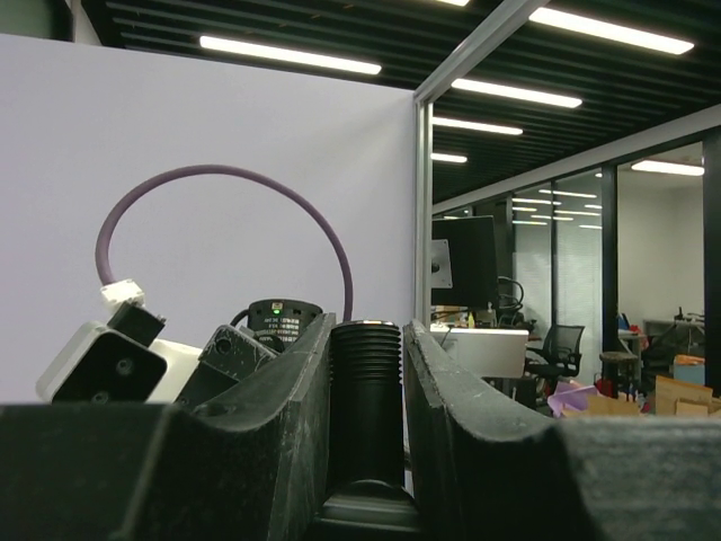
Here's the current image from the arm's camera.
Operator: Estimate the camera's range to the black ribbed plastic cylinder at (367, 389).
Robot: 13 cm
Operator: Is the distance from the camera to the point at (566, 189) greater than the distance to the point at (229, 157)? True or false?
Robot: true
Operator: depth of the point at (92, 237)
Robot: 72 cm
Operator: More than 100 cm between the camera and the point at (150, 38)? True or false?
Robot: true
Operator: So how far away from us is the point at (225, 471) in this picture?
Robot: 5 cm
